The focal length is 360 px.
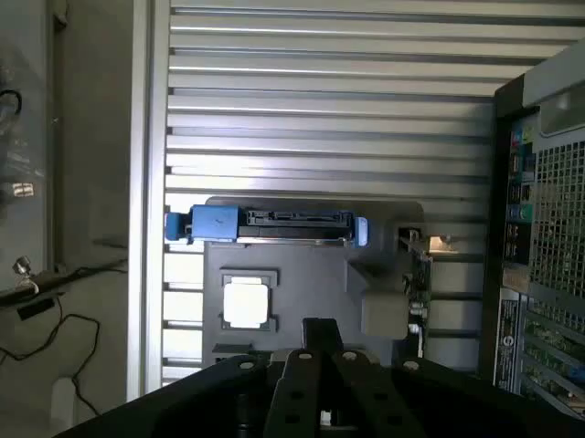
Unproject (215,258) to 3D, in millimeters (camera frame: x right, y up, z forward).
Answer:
(-76, -36, 360)

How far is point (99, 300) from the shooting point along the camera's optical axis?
1.243 m

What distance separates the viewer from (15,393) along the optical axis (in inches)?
49.55

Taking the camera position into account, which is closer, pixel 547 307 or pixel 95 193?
pixel 547 307

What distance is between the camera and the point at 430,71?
14.10 inches

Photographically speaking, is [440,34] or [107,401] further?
[107,401]

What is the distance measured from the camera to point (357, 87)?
1.184 feet

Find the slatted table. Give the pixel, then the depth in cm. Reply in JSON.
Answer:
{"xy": [320, 137], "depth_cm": 36.4}

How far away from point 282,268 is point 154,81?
231 mm

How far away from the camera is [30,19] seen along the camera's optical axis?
1104 mm

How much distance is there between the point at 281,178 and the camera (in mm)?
366

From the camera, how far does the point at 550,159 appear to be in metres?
0.285

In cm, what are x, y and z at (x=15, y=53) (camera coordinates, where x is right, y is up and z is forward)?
(-83.6, 51.4, 107.6)

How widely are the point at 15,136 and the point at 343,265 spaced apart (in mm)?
1171

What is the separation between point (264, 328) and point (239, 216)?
17.6 centimetres

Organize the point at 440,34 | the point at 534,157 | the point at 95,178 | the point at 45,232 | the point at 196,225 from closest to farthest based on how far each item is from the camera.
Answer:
the point at 196,225
the point at 534,157
the point at 440,34
the point at 45,232
the point at 95,178

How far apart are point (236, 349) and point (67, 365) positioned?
122.4cm

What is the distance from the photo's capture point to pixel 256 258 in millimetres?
358
